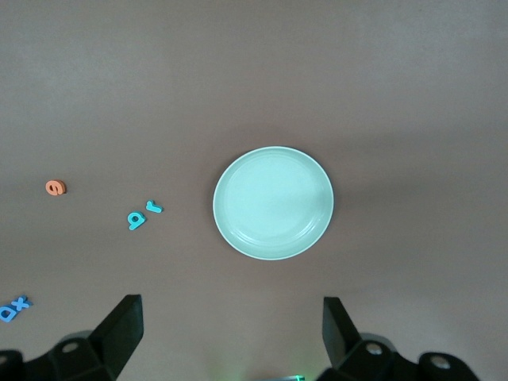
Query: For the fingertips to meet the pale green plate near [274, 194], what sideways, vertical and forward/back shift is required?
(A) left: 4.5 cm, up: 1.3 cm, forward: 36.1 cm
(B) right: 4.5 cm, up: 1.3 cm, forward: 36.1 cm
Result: B
